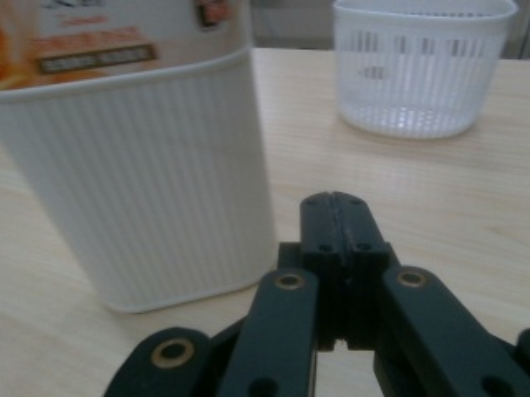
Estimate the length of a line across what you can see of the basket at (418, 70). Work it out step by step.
Actual size: about 12.0 cm
Edges: (337, 69), (494, 69)
Size in pixels = 494 - 337 = 157 px
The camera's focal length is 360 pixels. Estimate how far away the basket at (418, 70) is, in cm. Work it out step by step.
Depth = focal length * actual size / size in pixels = 360 * 12.0 / 157 = 27.5 cm
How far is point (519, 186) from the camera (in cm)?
24.8
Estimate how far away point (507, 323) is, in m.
0.168
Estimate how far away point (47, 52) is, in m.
0.109
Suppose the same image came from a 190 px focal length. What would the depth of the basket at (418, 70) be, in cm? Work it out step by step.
Depth = focal length * actual size / size in pixels = 190 * 12.0 / 157 = 14.5 cm
